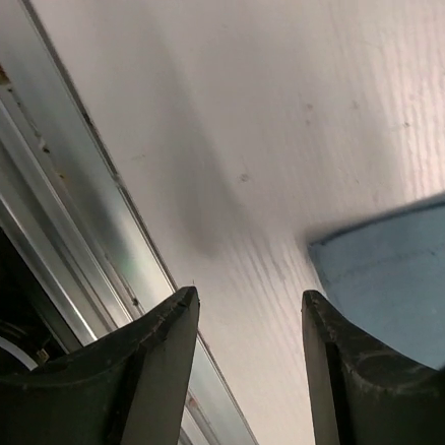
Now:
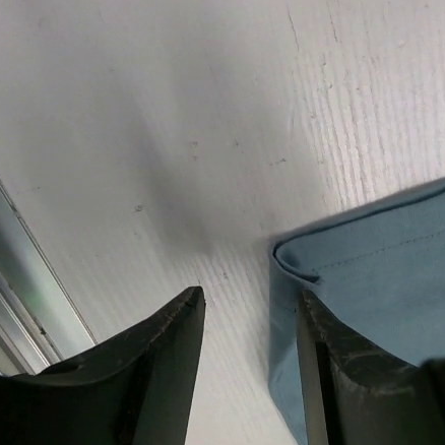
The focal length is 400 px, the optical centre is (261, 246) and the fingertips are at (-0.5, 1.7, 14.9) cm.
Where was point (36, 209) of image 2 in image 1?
[136, 179]
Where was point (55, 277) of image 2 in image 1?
[150, 248]
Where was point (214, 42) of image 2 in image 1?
out of view
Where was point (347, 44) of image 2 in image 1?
out of view
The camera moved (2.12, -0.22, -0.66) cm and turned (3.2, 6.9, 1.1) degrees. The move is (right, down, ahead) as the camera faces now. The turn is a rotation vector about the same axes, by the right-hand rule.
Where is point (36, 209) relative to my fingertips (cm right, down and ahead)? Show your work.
Match in image 1: (136, 179)
Lens distortion: small
Without the rotation = (136, 179) rotated by (-3.2, -6.9, -1.1) degrees = (81, 202)
Shift in x = 81 − 36 = 45 px
Pixels from centre = 81 − 261 = -180 px
Depth = (focal length × move right − pixels from centre × move ahead) ÷ shift = (400 × 2.12 − (-180) × (-0.66)) ÷ 45 = (848 − 118.8) ÷ 45 = 729.2 ÷ 45 = 16.2 cm
Right of the camera = (x − centre x) × depth ÷ focal length = (36 − 261) × 16.2 ÷ 400 = -9.1 cm
Down from the camera = (y − centre y) × depth ÷ focal length = (209 − 246) × 16.2 ÷ 400 = -1.5 cm
From the fingertips = (right, down, depth) − fingertips = (-9.1, -1.5, 16.2) − (-0.5, 1.7, 14.9) = (-8.6, -3.2, 1.3) cm
Would the fingertips close on that exact spot? no
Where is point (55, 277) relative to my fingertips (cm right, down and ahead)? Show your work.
Match in image 1: (150, 248)
Lens distortion: small
Without the rotation = (150, 248) rotated by (-3.2, -6.9, -1.1) degrees = (96, 274)
Shift in x = 96 − 55 = 41 px
Pixels from centre = 96 − 261 = -165 px
Depth = (focal length × move right − pixels from centre × move ahead) ÷ shift = (400 × 2.12 − (-165) × (-0.66)) ÷ 41 = (848 − 108.9) ÷ 41 = 739.1 ÷ 41 = 18.0 cm
Right of the camera = (x − centre x) × depth ÷ focal length = (55 − 261) × 18.0 ÷ 400 = -9.3 cm
Down from the camera = (y − centre y) × depth ÷ focal length = (277 − 246) × 18.0 ÷ 400 = 1.4 cm
From the fingertips = (right, down, depth) − fingertips = (-9.3, 1.4, 18.0) − (-0.5, 1.7, 14.9) = (-8.8, -0.3, 3.1) cm
Would the fingertips close on that exact spot? no
